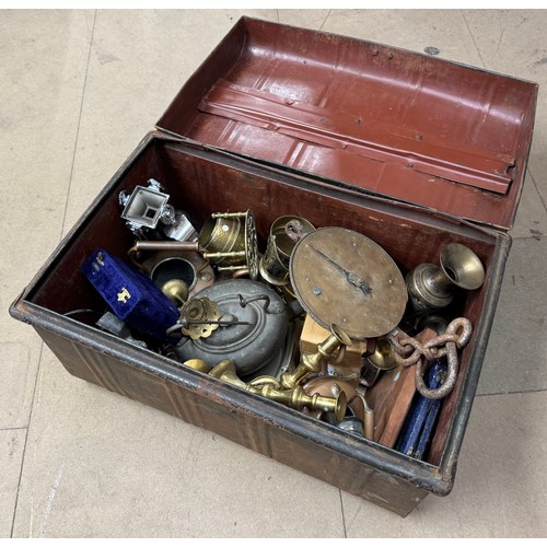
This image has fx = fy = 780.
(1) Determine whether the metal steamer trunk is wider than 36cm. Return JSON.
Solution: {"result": true}
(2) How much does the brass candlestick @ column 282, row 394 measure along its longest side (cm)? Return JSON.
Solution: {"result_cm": 19.2}
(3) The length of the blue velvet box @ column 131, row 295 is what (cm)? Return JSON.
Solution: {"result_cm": 17.5}
